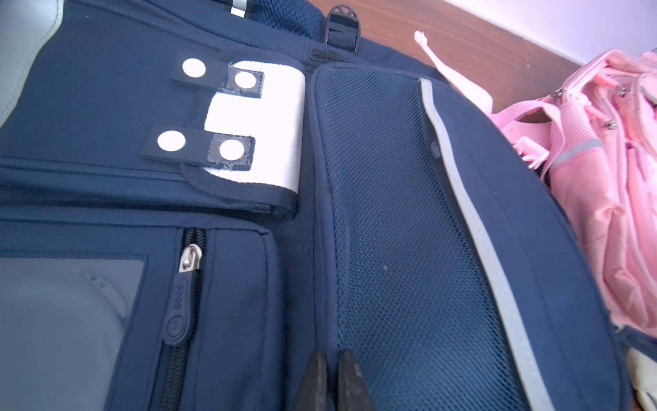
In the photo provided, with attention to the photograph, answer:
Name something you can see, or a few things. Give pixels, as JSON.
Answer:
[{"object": "mesh pocket", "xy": [391, 213]}]

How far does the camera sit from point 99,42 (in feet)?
0.539

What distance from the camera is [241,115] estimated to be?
0.523 feet

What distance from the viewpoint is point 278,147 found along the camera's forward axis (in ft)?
0.505

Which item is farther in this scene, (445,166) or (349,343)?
(445,166)

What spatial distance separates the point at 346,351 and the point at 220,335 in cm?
6.7

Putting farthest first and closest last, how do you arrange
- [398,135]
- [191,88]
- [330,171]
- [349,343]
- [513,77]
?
[513,77] > [191,88] > [398,135] > [330,171] > [349,343]

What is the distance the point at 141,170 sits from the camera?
0.443 feet

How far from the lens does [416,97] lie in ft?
0.525

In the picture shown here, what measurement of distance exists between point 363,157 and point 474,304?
86mm

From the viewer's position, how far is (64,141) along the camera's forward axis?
0.132 m

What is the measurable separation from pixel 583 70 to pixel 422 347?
35.3 centimetres

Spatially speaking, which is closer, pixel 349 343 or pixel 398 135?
pixel 349 343

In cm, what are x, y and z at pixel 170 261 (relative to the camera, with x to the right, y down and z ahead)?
(-8.5, 2.6, 12.3)

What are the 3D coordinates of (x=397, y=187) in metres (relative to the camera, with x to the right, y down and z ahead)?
(0.039, -0.011, 0.129)

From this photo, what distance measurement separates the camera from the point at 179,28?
0.607 feet

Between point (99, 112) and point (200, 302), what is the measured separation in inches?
5.27

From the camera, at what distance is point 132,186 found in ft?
0.425
